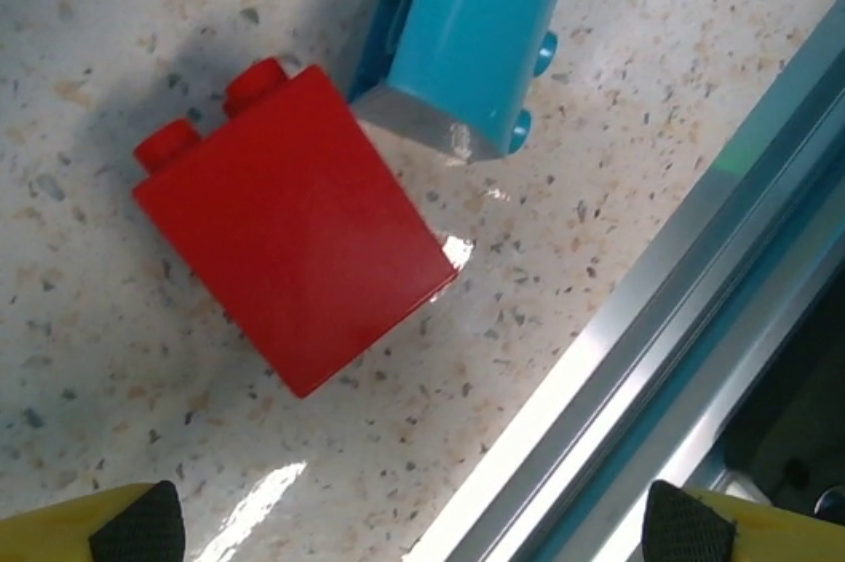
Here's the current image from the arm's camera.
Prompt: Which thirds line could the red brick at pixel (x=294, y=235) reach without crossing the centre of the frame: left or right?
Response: left

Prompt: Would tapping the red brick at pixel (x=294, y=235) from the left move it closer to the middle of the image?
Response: yes

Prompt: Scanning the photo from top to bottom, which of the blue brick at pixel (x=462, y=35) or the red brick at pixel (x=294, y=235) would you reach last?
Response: the red brick

